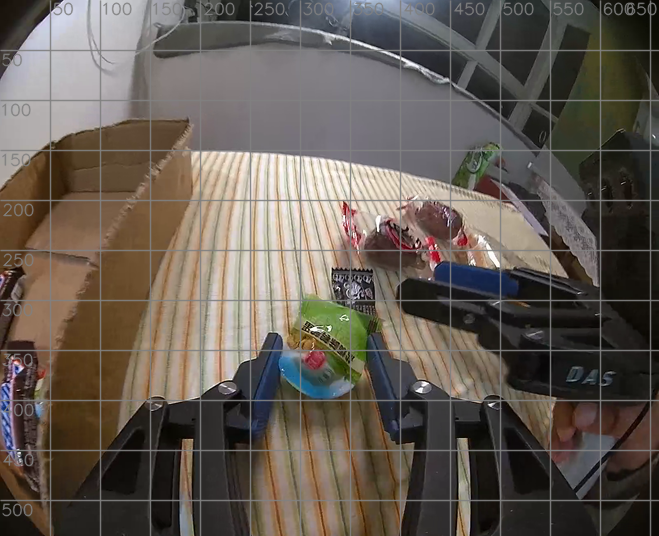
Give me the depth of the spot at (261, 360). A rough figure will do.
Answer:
10 cm
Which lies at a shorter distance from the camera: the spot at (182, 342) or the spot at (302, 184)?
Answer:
The spot at (182, 342)
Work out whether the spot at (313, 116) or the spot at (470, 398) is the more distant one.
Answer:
The spot at (313, 116)
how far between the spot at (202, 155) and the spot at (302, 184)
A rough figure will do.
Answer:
12 cm
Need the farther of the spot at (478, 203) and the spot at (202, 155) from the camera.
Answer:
The spot at (478, 203)
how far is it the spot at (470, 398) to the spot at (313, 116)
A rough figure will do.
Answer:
70 cm
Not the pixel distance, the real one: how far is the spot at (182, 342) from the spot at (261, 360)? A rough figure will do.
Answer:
5 cm
